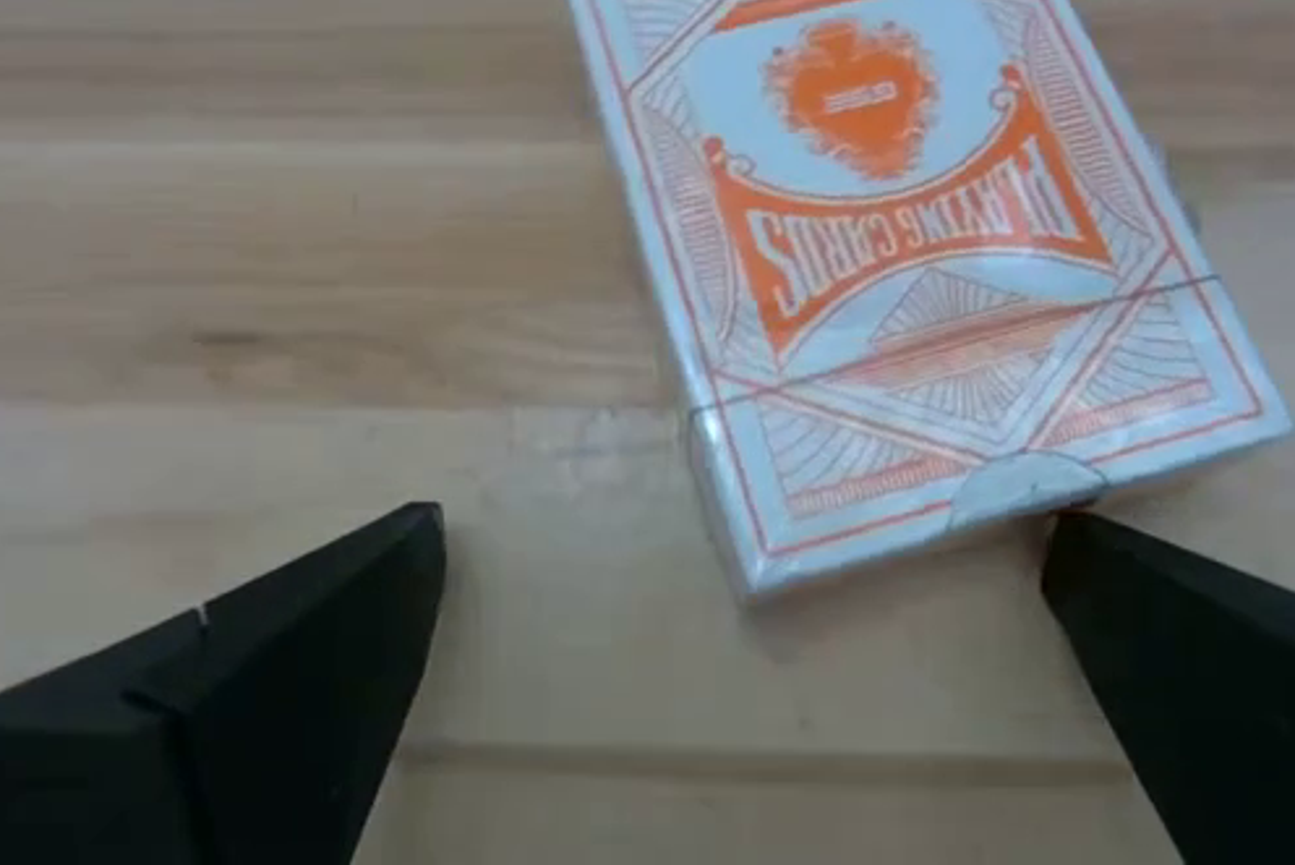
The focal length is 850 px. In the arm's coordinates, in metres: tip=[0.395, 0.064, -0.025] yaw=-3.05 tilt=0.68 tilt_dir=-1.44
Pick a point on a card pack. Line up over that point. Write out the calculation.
Card pack: at (922, 236)
Where the gripper would land: (755, 542)
Gap right in the image ≈ 0.018 m
Gap up in the image ≈ 0.029 m
Image right, in the arm's axes = (cos(yaw), sin(yaw)) = (cos(-3.05), sin(-3.05)) = (-0.996, -0.091)
Image up, in the arm's axes = (-sin(yaw), cos(yaw)) = (0.091, -0.996)
Move = gap right × image right + gap up × image up = 0.018 × (-0.996, -0.091) + 0.029 × (0.091, -0.996) = (-0.015, -0.031) m
New position = tip + move = (0.395, 0.064) + (-0.015, -0.031) = (0.380, 0.033) m
Distance to move = √((-0.015)² + (-0.031)²) = 0.034 m
Lined up before the move (within 0.02 m)? 0.034 ≥ 0.02, so no
